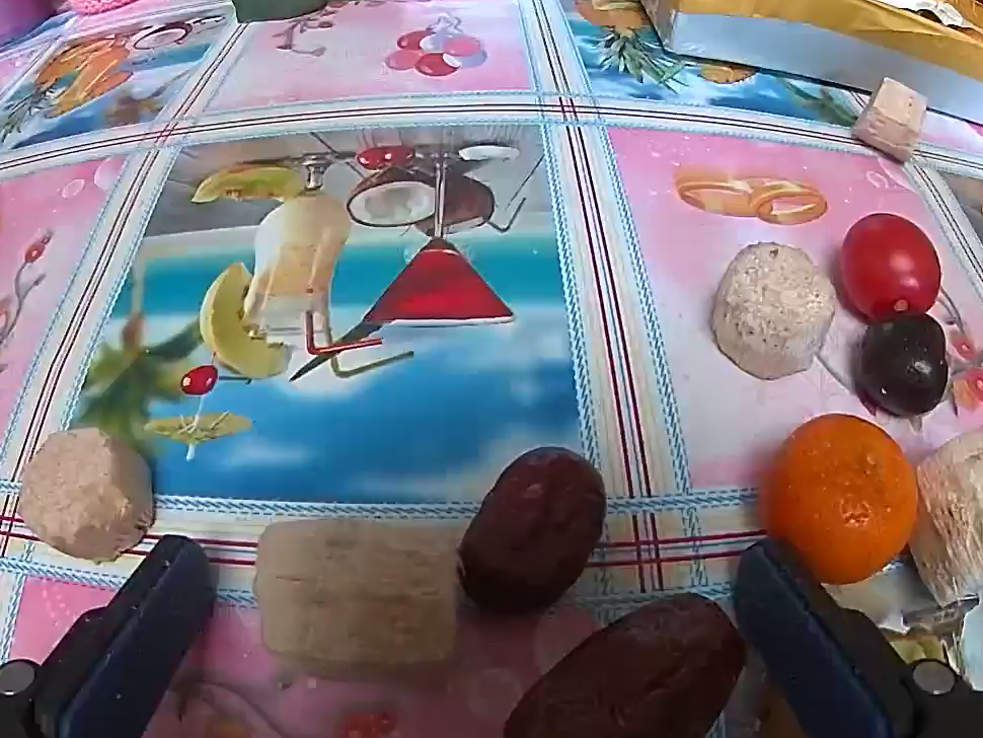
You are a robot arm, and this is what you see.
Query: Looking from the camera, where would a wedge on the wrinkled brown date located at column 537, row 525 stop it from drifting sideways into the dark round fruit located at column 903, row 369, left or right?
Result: right
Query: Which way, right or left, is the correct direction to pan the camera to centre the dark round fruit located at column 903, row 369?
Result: right
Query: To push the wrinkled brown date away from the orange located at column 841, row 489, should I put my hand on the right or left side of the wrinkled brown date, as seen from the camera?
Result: right
